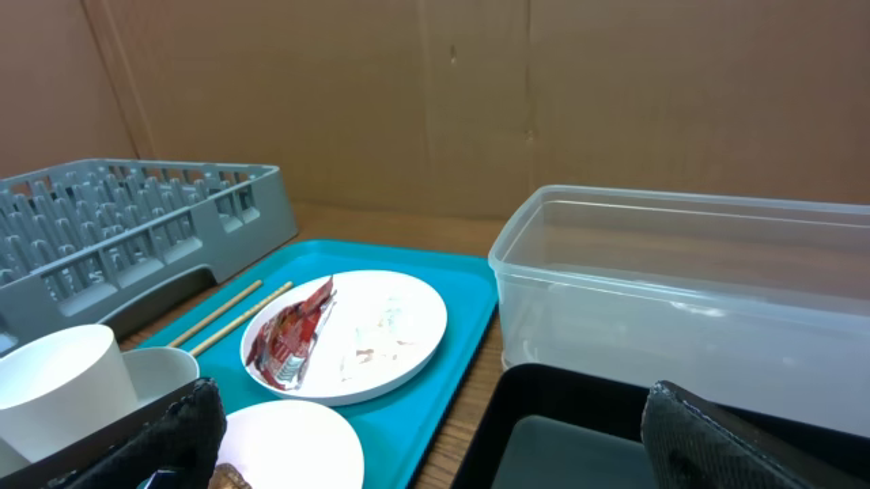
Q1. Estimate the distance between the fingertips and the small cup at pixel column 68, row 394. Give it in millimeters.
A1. Something like 276 mm.

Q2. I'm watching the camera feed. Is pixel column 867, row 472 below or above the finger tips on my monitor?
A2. Pixel column 867, row 472 appears below the finger tips in the picture.

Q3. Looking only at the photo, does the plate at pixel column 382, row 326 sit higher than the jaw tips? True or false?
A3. True.

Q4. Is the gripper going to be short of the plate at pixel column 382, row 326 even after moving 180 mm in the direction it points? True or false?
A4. true

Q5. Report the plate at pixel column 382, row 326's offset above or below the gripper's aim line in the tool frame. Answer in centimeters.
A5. Shift 17.7 cm down.

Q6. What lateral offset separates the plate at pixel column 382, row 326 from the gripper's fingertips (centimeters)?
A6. It comes to 4.8 cm left.

